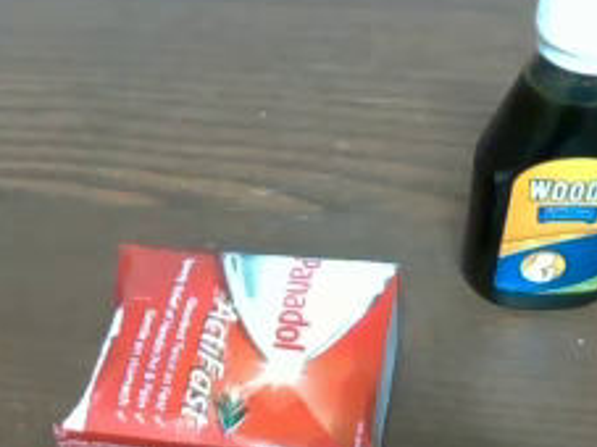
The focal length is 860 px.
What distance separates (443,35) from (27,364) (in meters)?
0.24

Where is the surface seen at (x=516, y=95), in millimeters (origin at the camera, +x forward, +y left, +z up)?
(236, -60, 35)

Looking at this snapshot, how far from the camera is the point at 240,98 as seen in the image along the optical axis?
1.214 ft

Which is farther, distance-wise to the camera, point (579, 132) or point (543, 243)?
point (543, 243)

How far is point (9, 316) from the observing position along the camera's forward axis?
28.9cm

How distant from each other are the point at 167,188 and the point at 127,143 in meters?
0.03

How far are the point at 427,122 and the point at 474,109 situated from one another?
22 mm

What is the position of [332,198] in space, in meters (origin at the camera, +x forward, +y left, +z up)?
(0.323, -0.013, 0.009)

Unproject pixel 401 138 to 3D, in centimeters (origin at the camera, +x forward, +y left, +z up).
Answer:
(34.5, -4.2, 3.4)

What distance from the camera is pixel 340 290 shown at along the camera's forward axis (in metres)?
0.24

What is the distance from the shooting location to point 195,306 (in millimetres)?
240

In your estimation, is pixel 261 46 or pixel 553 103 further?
pixel 261 46

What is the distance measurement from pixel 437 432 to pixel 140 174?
0.16m

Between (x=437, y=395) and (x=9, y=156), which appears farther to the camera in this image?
(x=9, y=156)

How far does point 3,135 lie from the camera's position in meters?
0.36

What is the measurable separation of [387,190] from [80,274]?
11.5 centimetres

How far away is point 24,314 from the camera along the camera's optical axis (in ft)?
0.95

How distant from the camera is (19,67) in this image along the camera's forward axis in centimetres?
39.6

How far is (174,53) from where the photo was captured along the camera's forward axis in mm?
397

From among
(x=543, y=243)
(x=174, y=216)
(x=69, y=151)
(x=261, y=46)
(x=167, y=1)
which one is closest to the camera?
(x=543, y=243)

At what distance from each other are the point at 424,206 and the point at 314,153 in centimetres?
5.2

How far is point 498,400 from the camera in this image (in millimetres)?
252

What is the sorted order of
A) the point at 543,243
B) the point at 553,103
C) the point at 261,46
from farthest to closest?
1. the point at 261,46
2. the point at 543,243
3. the point at 553,103
